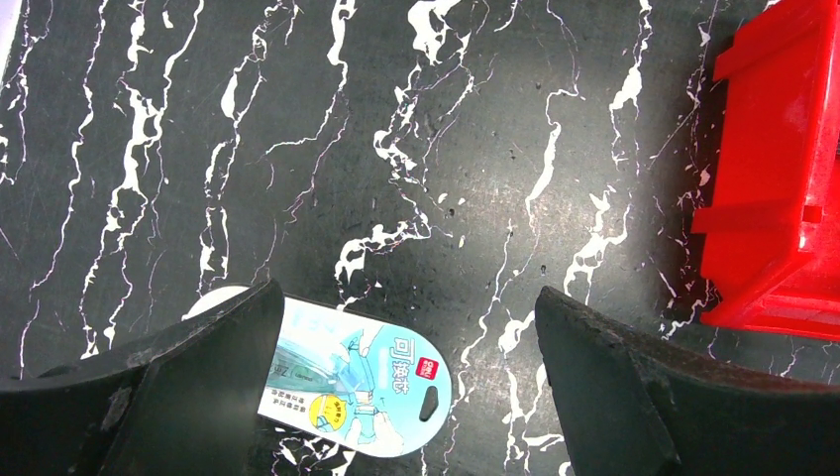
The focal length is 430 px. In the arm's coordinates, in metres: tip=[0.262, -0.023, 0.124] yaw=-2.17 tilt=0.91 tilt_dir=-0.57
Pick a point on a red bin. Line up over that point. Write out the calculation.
Red bin: at (768, 223)
Going straight down, the gripper lands at: (415, 276)
Offset right in the image ≈ 0.158 m
Offset up in the image ≈ 0.027 m
Image right, in the arm's axes = (cos(yaw), sin(yaw)) = (cos(-2.17), sin(-2.17)) = (-0.564, -0.826)
Image up, in the arm's axes = (-sin(yaw), cos(yaw)) = (0.826, -0.564)
Move = offset right · image right + offset up · image up = 0.158 · (-0.564, -0.826) + 0.027 · (0.826, -0.564) = (-0.067, -0.146) m
Goal = tip + move = (0.262, -0.023) + (-0.067, -0.146) = (0.195, -0.169) m
Distance to move = √((-0.067)² + (-0.146)²) = 0.161 m
Already lined up (within 0.02 m)? 0.161 ≥ 0.02, so no
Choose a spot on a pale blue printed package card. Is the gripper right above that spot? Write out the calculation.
Pale blue printed package card: at (357, 367)
Going straight down, the gripper lands at: (415, 276)
Offset right in the image ≈ -0.035 m
Offset up in the image ≈ -0.054 m
Image right, in the arm's axes = (cos(yaw), sin(yaw)) = (cos(-2.17), sin(-2.17)) = (-0.564, -0.826)
Image up, in the arm's axes = (-sin(yaw), cos(yaw)) = (0.826, -0.564)
Move = offset right · image right + offset up · image up = -0.035 · (-0.564, -0.826) + (-0.054) · (0.826, -0.564) = (-0.025, 0.059) m
Goal = tip + move = (0.262, -0.023) + (-0.025, 0.059) = (0.237, 0.036) m
Distance to move = √((-0.025)² + 0.059²) = 0.064 m
Lined up (within 0.02 m)? 0.064 ≥ 0.02, so no
